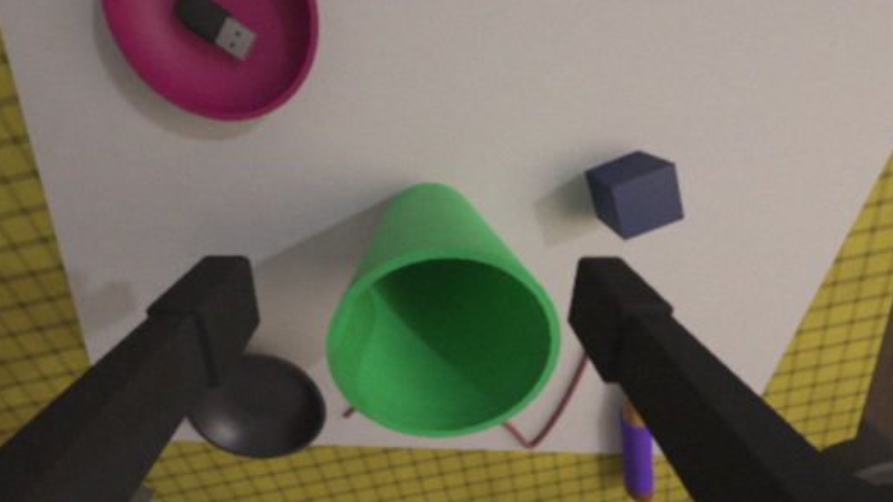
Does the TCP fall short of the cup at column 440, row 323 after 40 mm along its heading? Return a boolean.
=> True
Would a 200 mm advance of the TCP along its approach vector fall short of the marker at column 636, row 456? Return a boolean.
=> False
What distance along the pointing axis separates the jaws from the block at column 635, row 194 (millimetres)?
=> 89
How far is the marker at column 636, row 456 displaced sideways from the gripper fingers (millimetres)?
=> right 144
